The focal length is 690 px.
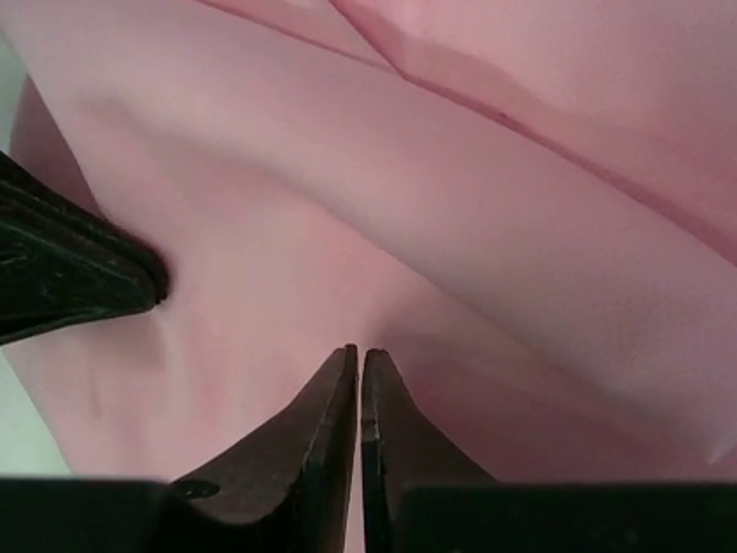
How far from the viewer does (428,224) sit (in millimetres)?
122

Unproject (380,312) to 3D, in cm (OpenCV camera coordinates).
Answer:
(0.3, 0.8, 15.7)

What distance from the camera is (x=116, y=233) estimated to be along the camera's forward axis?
0.648 ft

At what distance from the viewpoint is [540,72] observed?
132 millimetres

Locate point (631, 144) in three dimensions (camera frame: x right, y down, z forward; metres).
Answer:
(0.048, -0.024, 0.123)

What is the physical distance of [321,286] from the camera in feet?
0.55

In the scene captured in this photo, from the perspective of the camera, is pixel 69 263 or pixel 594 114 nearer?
pixel 594 114

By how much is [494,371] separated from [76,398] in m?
0.15

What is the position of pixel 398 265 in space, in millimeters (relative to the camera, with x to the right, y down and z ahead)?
(7, -2, 151)

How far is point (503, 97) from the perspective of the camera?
0.14m

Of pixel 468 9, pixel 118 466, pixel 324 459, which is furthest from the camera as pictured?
pixel 118 466

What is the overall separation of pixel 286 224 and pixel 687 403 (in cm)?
10.1

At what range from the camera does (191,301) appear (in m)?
0.20

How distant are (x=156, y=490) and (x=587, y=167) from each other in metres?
0.11

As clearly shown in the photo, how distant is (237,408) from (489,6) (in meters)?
0.12

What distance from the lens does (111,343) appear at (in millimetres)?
219

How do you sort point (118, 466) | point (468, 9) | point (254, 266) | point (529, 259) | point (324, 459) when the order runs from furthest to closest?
1. point (118, 466)
2. point (254, 266)
3. point (468, 9)
4. point (529, 259)
5. point (324, 459)

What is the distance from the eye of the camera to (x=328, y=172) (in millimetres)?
134

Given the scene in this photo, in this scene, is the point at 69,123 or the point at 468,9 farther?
the point at 69,123

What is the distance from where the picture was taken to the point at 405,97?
0.439 feet

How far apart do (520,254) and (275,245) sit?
7.7cm

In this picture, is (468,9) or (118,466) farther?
(118,466)

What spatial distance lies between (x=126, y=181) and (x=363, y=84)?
8.6 cm
